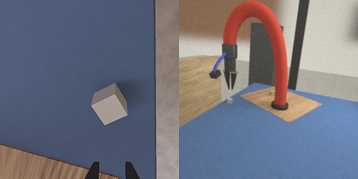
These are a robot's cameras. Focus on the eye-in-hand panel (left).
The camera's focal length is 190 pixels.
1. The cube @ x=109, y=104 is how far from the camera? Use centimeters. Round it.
15
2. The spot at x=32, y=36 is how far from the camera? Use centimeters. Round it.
16
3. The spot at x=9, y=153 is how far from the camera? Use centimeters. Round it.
22
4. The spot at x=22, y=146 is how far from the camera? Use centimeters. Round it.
21
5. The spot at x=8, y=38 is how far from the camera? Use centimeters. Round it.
16
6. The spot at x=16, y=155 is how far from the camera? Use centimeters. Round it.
22
